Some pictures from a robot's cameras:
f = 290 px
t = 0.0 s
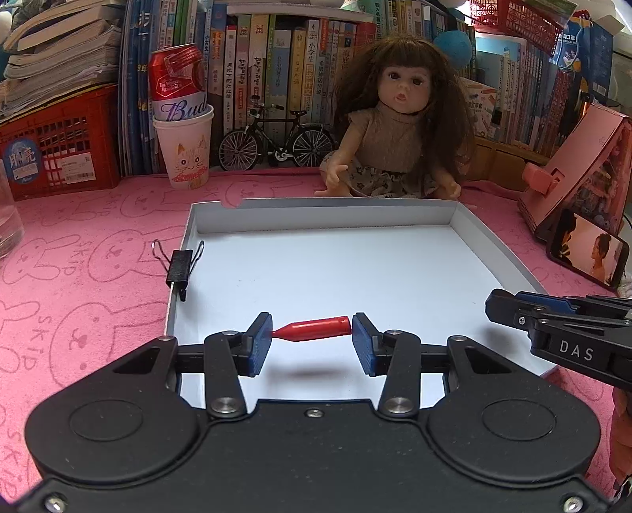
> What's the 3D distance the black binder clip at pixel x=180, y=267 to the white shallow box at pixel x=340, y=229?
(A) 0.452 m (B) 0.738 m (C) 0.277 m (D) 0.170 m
D
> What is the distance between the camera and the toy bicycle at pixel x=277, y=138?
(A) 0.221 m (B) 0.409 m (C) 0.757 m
B
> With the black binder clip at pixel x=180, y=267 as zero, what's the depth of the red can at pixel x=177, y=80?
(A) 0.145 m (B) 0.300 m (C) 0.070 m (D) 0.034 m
C
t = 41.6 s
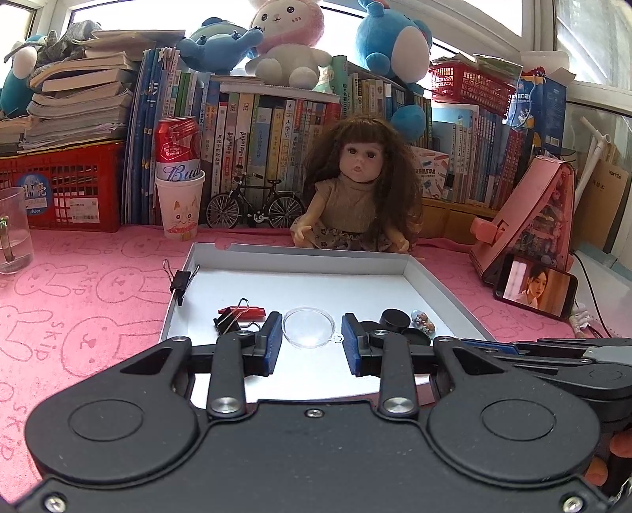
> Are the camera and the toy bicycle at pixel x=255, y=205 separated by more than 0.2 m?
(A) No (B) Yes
B
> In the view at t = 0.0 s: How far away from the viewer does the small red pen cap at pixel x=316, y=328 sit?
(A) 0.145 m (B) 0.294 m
A
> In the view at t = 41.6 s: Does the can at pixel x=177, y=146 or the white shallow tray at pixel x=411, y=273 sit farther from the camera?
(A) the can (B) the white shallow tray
B
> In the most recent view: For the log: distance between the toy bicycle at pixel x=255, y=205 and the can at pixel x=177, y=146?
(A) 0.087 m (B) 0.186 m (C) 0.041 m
B
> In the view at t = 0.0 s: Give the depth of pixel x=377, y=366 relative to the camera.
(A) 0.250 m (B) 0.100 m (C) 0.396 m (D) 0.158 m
B
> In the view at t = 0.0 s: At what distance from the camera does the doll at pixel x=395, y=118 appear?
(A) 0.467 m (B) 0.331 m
B
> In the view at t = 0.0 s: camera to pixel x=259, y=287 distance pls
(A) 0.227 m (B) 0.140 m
A
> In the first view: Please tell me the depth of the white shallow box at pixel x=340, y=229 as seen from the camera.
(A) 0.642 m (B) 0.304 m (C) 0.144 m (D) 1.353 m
B
